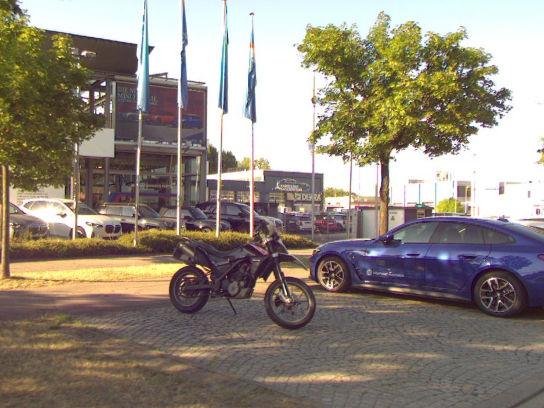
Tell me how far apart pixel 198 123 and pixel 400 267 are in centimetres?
1993

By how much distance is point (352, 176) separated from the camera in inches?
1135

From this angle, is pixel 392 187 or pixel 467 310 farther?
pixel 392 187

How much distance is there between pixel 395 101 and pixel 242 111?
17.5ft

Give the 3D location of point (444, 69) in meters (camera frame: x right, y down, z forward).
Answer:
(4.90, -3.80, 18.18)

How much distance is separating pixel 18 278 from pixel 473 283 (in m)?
7.73

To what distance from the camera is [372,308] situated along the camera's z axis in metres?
9.18

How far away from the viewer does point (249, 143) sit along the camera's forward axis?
838 inches

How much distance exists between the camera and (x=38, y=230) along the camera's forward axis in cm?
1680

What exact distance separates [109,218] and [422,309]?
492 inches

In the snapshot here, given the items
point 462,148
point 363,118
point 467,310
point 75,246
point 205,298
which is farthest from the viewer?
point 462,148

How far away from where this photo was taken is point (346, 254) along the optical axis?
1107cm

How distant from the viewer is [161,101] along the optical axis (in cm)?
2754

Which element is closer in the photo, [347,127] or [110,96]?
[347,127]

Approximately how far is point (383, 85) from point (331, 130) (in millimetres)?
3396

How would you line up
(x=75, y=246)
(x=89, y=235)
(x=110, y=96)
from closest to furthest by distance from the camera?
(x=75, y=246) < (x=89, y=235) < (x=110, y=96)

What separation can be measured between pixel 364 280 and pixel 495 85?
41.0 feet

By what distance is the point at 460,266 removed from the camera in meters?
9.84

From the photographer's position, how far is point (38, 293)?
28.6ft

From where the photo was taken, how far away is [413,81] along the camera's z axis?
1907cm

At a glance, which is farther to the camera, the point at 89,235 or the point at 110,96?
the point at 110,96

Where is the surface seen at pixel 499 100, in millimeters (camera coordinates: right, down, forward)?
(7231, -3263, 20632)

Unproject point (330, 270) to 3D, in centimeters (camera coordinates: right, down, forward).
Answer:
(106, 121, 1130)
